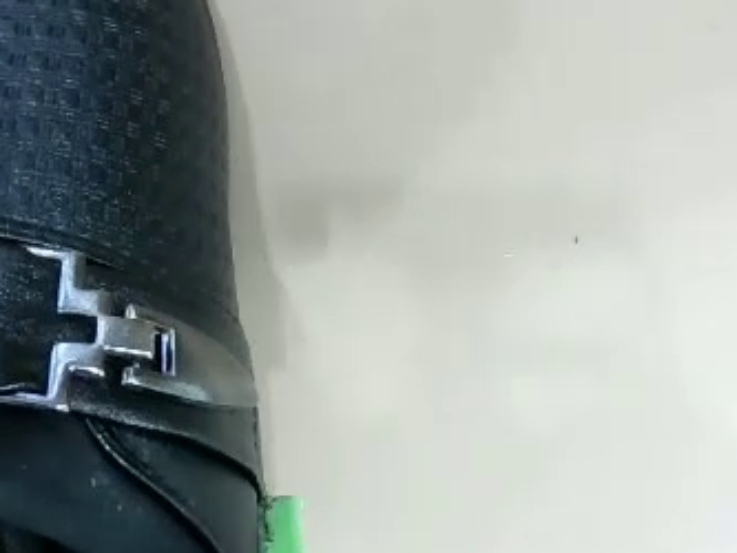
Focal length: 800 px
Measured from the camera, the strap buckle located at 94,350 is 0.100 m away.
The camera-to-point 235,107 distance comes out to 0.170 m.
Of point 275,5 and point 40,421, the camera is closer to point 40,421.
